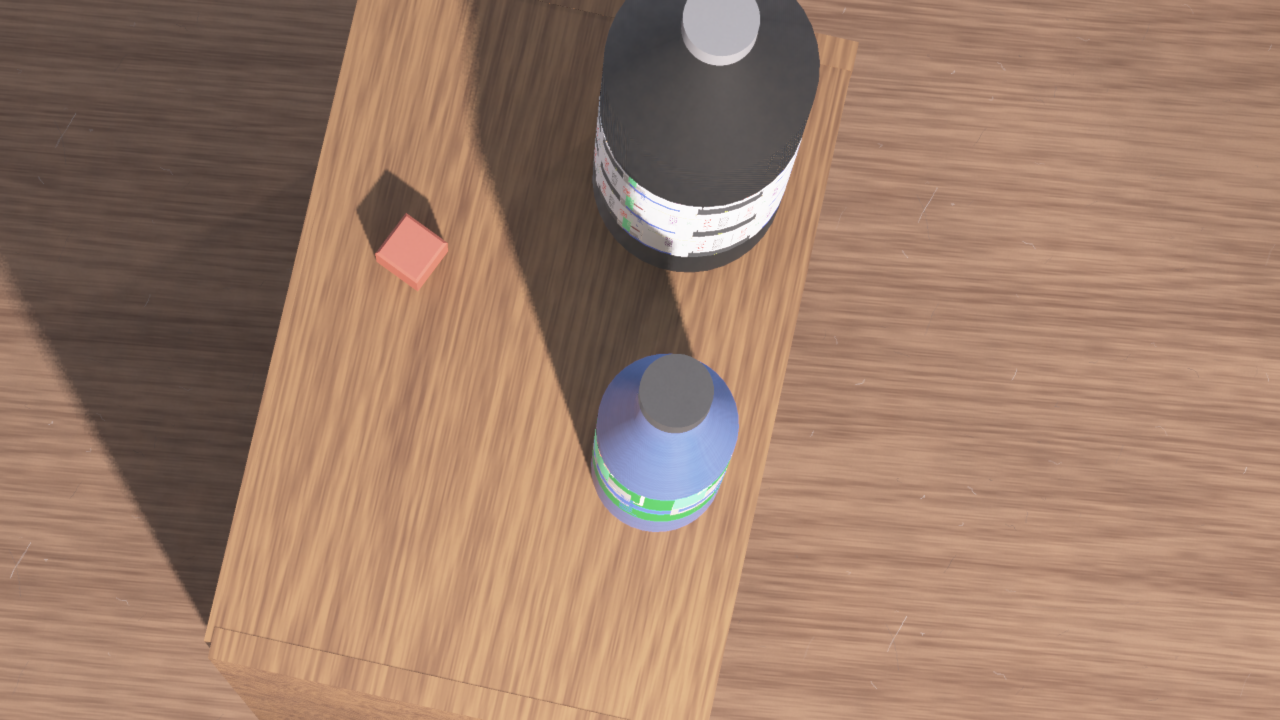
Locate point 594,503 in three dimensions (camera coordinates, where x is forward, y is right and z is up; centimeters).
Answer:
(190.5, -2.1, -6.5)

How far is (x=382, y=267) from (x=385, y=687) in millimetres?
192

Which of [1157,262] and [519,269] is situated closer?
[519,269]

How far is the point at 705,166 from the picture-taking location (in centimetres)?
169.2

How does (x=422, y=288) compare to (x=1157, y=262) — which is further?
(x=1157, y=262)

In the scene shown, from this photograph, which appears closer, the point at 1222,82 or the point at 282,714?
the point at 282,714

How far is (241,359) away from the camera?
90.92 inches

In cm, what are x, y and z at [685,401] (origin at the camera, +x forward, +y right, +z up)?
(168.0, 1.8, -1.7)

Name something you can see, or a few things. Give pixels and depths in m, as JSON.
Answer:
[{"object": "block", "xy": [411, 252], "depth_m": 1.897}]

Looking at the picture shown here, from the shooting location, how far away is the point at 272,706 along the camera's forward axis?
213.3 centimetres

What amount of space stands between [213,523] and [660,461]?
1.984ft

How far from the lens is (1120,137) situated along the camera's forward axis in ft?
7.69

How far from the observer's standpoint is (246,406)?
2305mm

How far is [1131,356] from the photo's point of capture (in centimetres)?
232.5

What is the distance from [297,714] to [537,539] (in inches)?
11.78

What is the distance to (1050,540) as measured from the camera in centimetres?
230.7

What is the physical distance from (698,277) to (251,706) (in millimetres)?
401

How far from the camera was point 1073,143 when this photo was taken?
2343 millimetres
